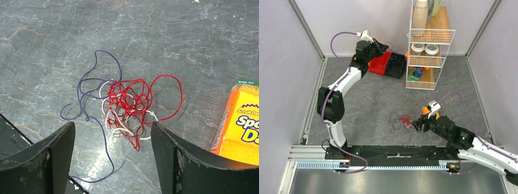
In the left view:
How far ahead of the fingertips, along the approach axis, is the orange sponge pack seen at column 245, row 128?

1.3 cm.

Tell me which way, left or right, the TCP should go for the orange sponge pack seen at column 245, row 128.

Right.

